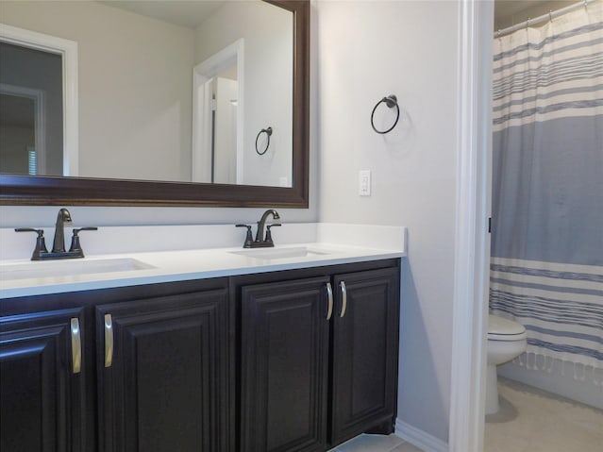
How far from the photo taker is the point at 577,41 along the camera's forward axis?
6.71 feet

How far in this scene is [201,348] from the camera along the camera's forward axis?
113 centimetres

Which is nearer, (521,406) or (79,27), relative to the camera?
(79,27)

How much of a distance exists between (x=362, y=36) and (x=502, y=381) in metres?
2.17

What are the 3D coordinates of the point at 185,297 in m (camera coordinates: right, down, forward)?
(-0.33, 0.21, 1.10)

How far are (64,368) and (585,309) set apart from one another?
2.38m

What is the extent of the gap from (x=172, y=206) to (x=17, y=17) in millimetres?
836

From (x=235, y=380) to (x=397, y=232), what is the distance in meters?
0.92

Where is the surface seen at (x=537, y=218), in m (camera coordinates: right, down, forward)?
(1.35, -0.04, 2.19)

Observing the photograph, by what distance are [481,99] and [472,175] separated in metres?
0.29

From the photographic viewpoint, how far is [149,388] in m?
1.05

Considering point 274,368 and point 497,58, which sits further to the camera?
point 497,58

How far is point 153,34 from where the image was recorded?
162 centimetres

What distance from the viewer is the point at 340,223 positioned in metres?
1.98

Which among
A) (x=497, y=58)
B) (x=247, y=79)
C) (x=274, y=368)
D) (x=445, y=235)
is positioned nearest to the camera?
(x=274, y=368)

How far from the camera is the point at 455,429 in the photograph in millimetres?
1484

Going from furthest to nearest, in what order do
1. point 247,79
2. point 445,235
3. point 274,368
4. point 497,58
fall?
point 497,58, point 247,79, point 445,235, point 274,368

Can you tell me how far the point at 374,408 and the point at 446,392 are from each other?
301 millimetres

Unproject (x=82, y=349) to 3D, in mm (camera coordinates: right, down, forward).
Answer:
(-545, 308, 953)

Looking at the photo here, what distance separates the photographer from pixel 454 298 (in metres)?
1.50

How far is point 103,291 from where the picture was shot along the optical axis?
976 millimetres

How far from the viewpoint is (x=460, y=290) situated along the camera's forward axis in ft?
4.84

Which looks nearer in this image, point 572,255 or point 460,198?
point 460,198
